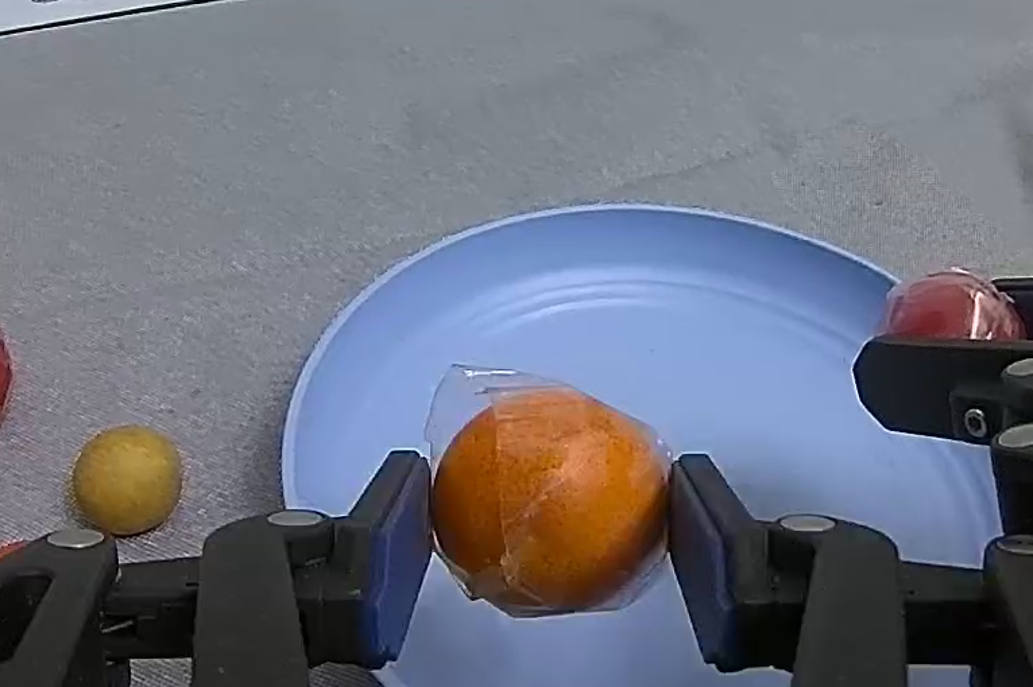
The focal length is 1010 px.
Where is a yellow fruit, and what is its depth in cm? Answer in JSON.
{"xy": [124, 480], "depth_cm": 22.3}
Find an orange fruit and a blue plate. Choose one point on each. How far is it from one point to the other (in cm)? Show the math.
Orange fruit: at (552, 492), depth ≈ 14.4 cm
Blue plate: at (716, 329), depth ≈ 31.0 cm
Difference across the image ≈ 5.1 cm
Depth difference = 31.0 - 14.4 = 16.6 cm
Straight-line distance = sqrt(difference across the image^2 + depth difference^2) = sqrt(5.1^2 + 16.6^2) = 17.4 cm
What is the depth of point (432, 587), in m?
0.225
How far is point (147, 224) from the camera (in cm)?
33.2
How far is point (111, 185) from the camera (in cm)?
34.7
